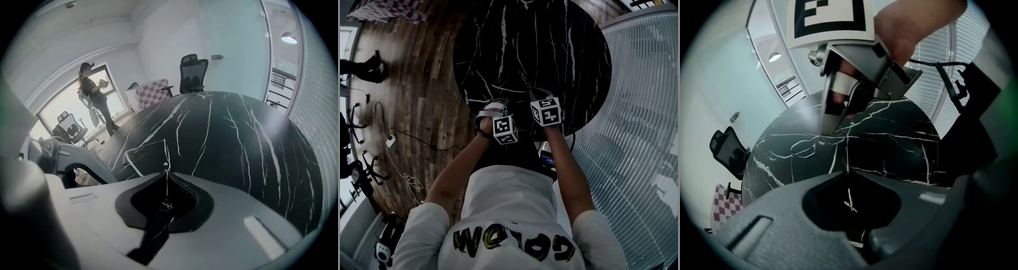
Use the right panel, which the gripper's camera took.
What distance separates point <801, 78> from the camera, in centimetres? 64.1 centimetres
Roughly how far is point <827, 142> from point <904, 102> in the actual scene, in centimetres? 27.4 centimetres
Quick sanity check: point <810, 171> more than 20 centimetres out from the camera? nope
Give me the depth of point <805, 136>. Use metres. 0.224 metres
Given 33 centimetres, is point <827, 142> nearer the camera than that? yep
